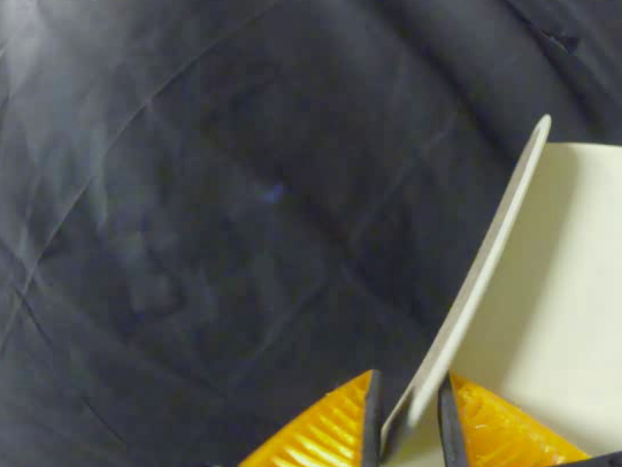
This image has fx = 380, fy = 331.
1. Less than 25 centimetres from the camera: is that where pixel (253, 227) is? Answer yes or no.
no
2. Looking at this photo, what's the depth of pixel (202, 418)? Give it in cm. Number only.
51.6
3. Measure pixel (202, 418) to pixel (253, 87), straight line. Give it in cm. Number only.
57.8
